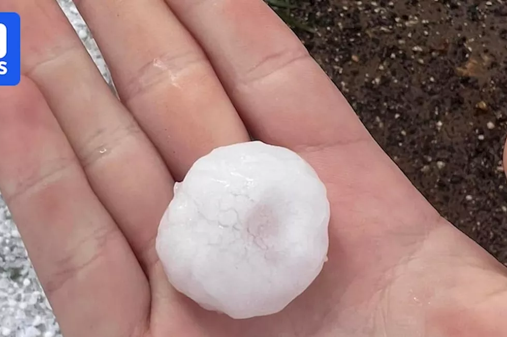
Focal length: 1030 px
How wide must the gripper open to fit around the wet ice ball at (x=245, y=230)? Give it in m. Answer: 0.041 m
